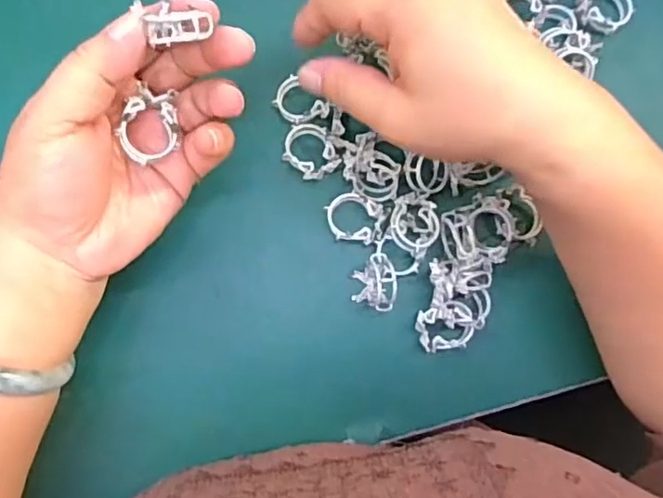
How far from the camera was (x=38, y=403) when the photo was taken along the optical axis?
26.6 centimetres

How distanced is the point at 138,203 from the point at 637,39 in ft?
0.928

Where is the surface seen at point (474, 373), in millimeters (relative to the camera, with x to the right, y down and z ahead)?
(76, 66, 316)

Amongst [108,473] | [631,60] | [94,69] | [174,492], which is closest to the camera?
[94,69]

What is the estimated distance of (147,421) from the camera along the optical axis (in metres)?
0.305

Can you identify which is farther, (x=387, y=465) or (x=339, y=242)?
(x=339, y=242)

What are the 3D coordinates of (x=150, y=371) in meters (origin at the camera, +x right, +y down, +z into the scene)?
(-0.095, 0.064, 0.309)

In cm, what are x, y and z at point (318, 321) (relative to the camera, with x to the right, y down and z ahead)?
(-0.7, 3.8, 31.5)

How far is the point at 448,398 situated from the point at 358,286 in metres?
0.075

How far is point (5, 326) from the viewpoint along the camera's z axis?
234 mm

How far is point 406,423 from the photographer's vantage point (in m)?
0.308

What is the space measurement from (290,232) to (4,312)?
142 millimetres

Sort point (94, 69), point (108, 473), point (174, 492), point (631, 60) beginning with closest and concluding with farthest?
1. point (94, 69)
2. point (174, 492)
3. point (108, 473)
4. point (631, 60)

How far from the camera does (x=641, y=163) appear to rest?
8.84 inches

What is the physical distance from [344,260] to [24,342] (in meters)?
0.156

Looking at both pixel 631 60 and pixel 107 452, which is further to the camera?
pixel 631 60

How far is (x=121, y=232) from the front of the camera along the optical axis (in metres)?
0.248

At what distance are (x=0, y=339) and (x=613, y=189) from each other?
244 millimetres

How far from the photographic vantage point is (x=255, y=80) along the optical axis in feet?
1.072

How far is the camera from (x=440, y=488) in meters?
0.227

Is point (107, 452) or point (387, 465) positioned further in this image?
point (107, 452)

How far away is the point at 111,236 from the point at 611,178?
198 mm

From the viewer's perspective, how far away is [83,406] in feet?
0.986
